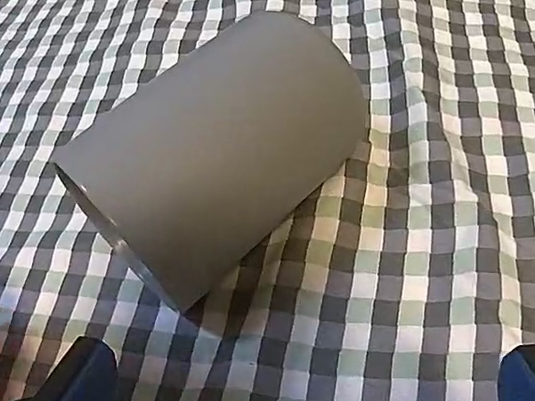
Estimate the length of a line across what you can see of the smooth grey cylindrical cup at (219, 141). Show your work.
Real span ≈ 6.6 cm
Opposite edges: (162, 73), (285, 218)
Span in the image = sqrt((285 - 162)^2 + (218 - 73)^2) = 190 px
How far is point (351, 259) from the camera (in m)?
0.210
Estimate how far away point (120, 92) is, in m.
0.275
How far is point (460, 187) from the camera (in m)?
0.219
